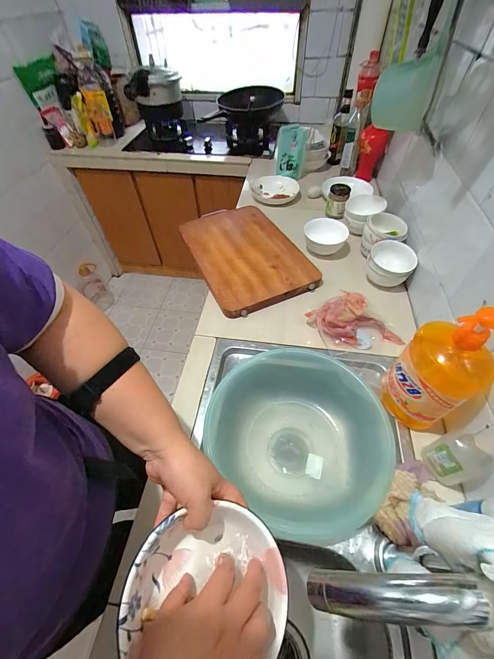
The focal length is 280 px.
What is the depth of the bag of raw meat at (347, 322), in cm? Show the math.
Edges: (305, 314), (403, 343)
Real span ≈ 23.6 cm
Span in the image = √((403 - 305)² + (343 - 314)²) = 102 px
Depth = focal length · real span / span in the image = 280 · 23.6 / 102 = 64.8 cm
